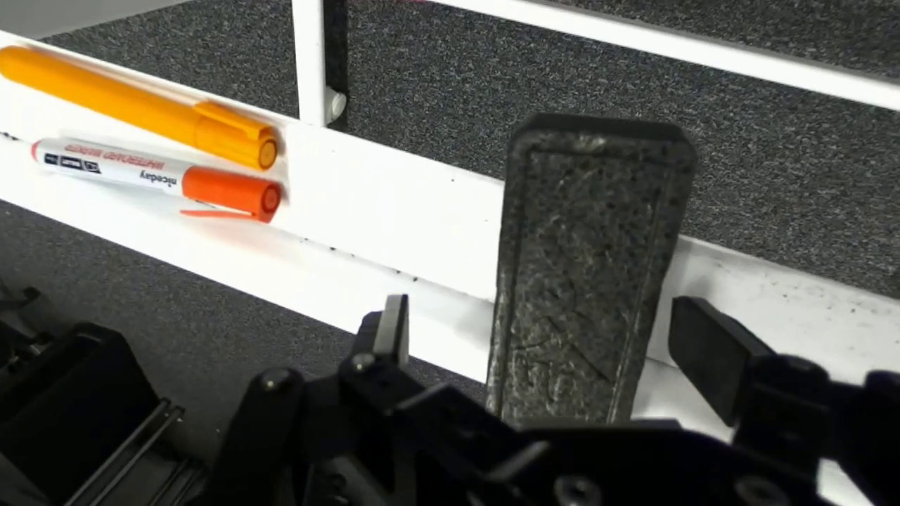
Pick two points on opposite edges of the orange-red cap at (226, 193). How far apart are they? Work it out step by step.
True size: about 4.5 cm
Endpoints: (182, 189), (280, 199)
Apparent size = sqrt((280 - 182)^2 + (199 - 189)^2) = 99 px
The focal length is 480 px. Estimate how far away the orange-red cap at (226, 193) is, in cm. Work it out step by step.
Depth = focal length * true size / apparent size = 480 * 4.5 / 99 = 21.8 cm
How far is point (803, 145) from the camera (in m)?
0.83
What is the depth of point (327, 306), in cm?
22.6
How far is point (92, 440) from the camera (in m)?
2.28
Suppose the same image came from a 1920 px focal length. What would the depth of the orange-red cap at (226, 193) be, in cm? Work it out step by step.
Depth = focal length * true size / apparent size = 1920 * 4.5 / 99 = 87.3 cm
